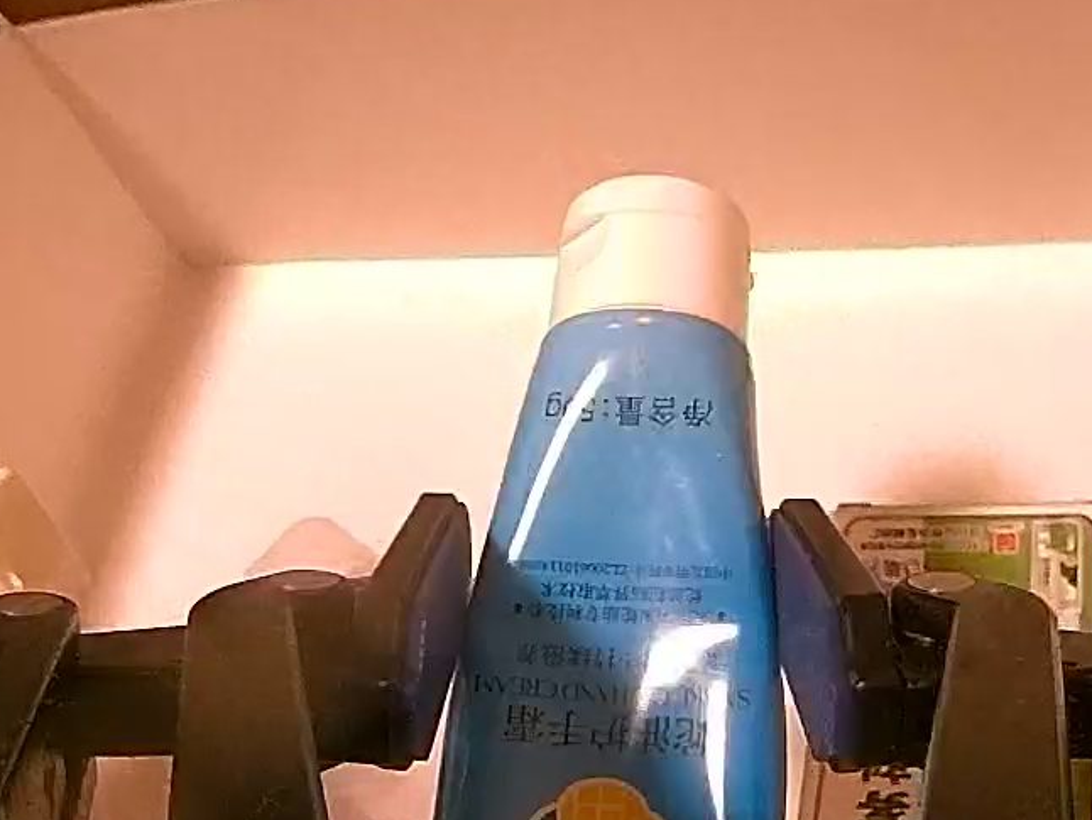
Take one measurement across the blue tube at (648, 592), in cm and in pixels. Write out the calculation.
True size: about 3.0 cm
Endpoints: (474, 592), (769, 592)
Apparent size = 769 - 474 = 295 px
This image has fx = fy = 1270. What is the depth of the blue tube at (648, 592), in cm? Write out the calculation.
Distance from the camera = focal length * true size / apparent size = 1270 * 3.0 / 295 = 12.9 cm
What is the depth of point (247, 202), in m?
0.344
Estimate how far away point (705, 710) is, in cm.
11.7
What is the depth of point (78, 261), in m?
0.329
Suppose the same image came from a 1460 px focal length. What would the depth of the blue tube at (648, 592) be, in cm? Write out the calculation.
Distance from the camera = focal length * true size / apparent size = 1460 * 3.0 / 295 = 14.8 cm
